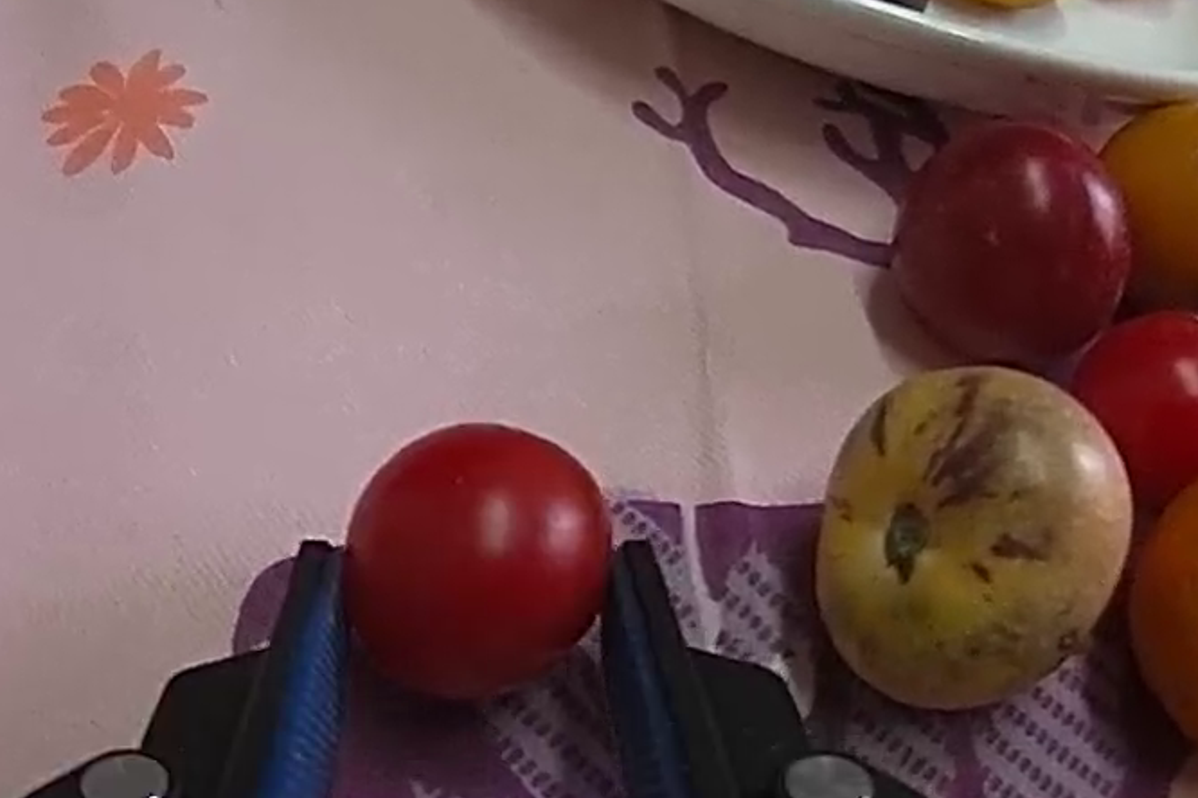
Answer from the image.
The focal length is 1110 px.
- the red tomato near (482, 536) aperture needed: 2.7 centimetres
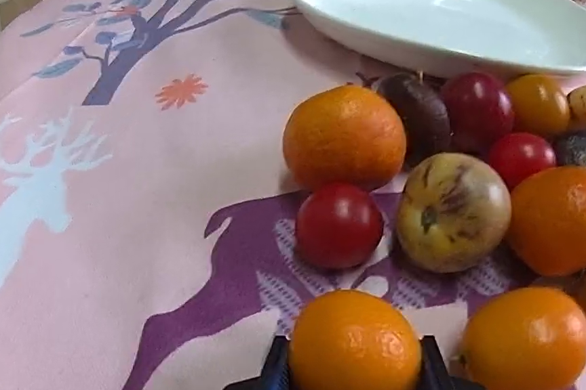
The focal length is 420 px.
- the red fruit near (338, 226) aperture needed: 2.9 centimetres
